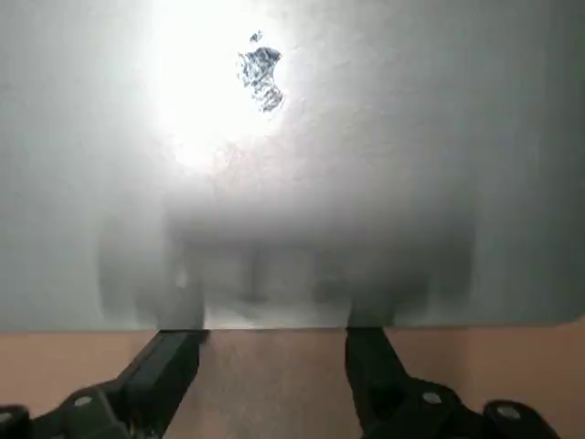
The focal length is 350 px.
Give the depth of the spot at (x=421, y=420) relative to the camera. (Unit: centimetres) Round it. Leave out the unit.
8
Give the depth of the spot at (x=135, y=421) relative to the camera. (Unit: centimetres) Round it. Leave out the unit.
10
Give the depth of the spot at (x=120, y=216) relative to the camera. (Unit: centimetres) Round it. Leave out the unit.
14
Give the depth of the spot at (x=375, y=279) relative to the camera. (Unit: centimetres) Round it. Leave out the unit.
15
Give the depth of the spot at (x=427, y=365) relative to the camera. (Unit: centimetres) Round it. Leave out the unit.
16
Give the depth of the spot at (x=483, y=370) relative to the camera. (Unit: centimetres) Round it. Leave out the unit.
16
